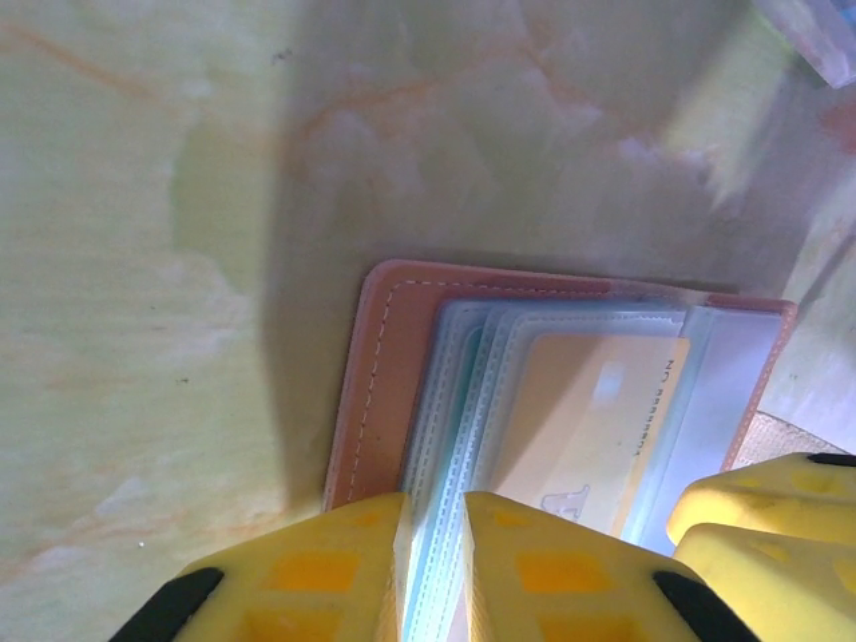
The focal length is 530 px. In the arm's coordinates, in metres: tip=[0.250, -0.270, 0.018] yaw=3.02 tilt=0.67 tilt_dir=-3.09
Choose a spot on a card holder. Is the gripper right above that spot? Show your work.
Card holder: at (367, 388)
Spot straight below the gripper: (434, 484)
Gap right in the picture ≈ -0.010 m
Gap up in the picture ≈ 0.022 m
Picture right, in the arm's axes = (cos(yaw), sin(yaw)) = (cos(3.02), sin(3.02)) = (-0.993, 0.121)
Picture up, in the arm's axes = (-sin(yaw), cos(yaw)) = (-0.121, -0.993)
Move = gap right · picture right + gap up · picture up = -0.010 · (-0.993, 0.121) + 0.022 · (-0.121, -0.993) = (0.007, -0.023) m
Goal = tip + move = (0.250, -0.270) + (0.007, -0.023) = (0.257, -0.293) m
Distance to move = √(0.007² + (-0.023)²) = 0.024 m
Lined up (within 0.02 m)? 0.024 ≥ 0.02, so no
